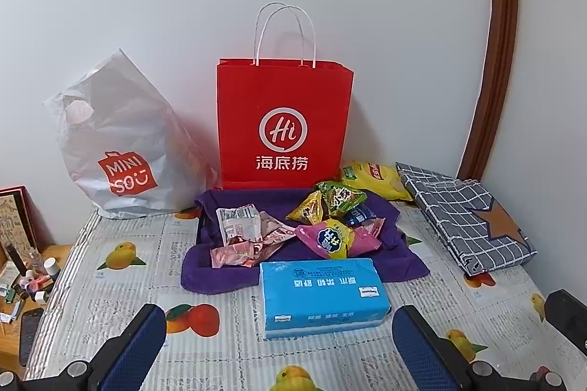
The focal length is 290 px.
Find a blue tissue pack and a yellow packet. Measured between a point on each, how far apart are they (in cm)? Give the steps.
Blue tissue pack: at (309, 298), depth ≈ 33.4 cm
Yellow packet: at (383, 181), depth ≈ 61.9 cm
Gap across the image ≈ 27.2 cm
Depth gap = 61.9 − 33.4 = 28.5 cm
Distance = √(gap across the image² + depth gap²) = √(27.2² + 28.5²) = 39.4 cm
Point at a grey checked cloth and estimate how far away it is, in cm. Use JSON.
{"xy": [448, 202], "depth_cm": 61.0}
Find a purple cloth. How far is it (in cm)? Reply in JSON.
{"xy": [396, 264], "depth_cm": 42.1}
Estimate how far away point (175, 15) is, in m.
0.434
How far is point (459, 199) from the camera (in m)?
0.628
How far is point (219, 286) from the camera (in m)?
0.394
